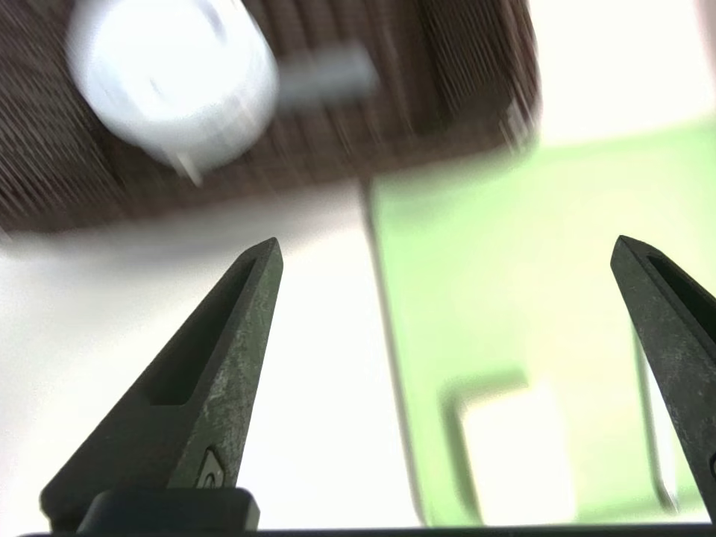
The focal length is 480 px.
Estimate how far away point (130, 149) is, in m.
0.323
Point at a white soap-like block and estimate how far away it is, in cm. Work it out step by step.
Pixel: (513, 420)
Edge pixels: (470, 468), (569, 451)
Size in the image = sqrt((569 - 470)^2 + (468 - 451)^2) = 100 px
Real size ≈ 6.4 cm
Distance = focal length * real size / size in the image = 480 * 6.4 / 100 = 30.7 cm
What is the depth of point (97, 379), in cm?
32.2
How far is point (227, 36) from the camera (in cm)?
28.6
